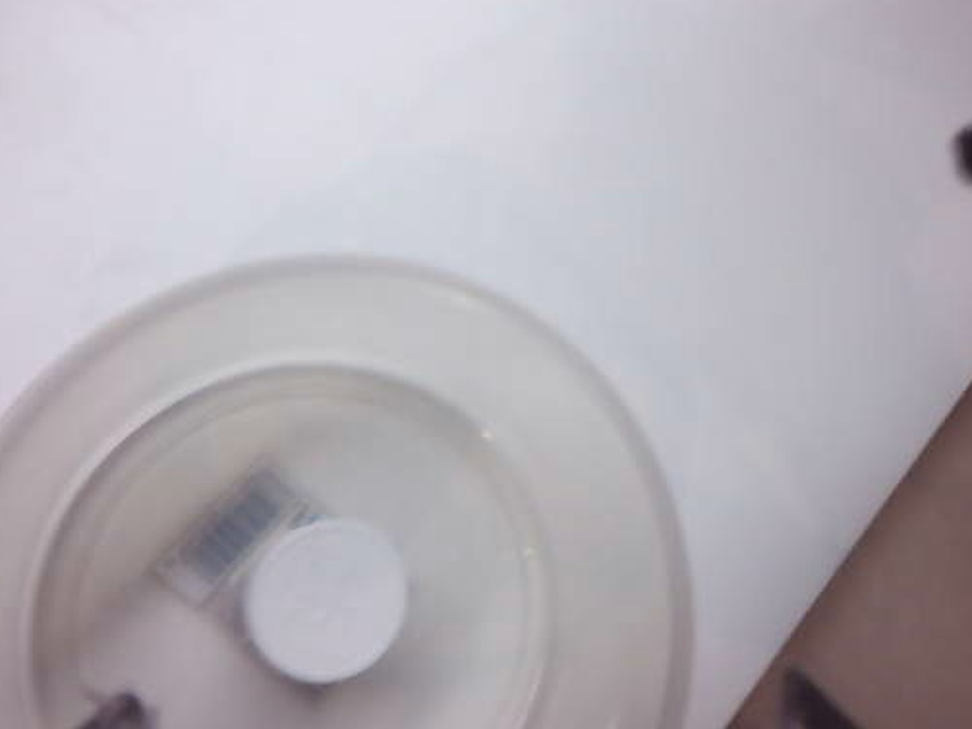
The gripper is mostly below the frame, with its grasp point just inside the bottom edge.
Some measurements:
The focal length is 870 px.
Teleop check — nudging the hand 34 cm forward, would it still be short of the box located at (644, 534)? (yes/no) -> no
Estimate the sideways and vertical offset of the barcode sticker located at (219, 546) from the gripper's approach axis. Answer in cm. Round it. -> left 8 cm, down 8 cm
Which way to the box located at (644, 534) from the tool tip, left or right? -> right
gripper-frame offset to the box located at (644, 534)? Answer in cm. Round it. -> right 4 cm, down 11 cm, forward 16 cm
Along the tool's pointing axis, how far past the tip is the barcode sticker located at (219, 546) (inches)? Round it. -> roughly 5 in
